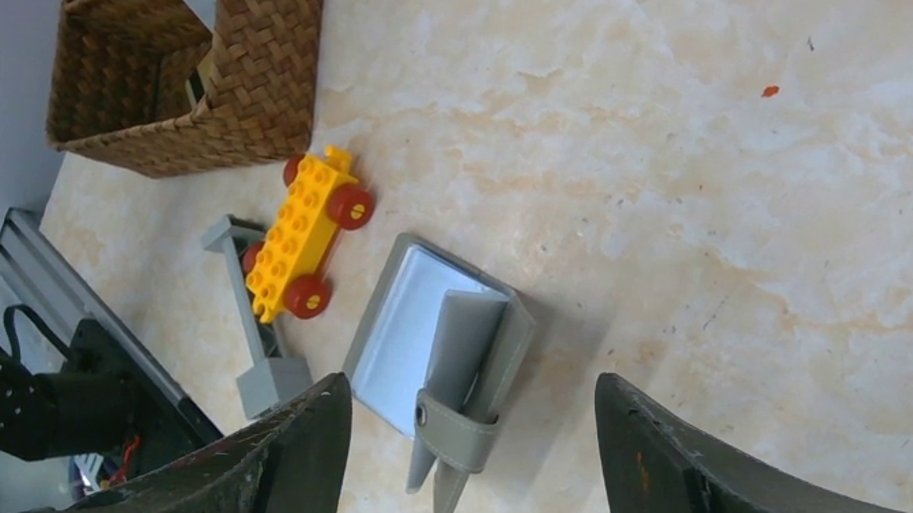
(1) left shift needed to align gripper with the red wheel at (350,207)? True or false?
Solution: True
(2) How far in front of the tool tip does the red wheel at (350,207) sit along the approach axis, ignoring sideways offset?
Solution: About 19.2 centimeters
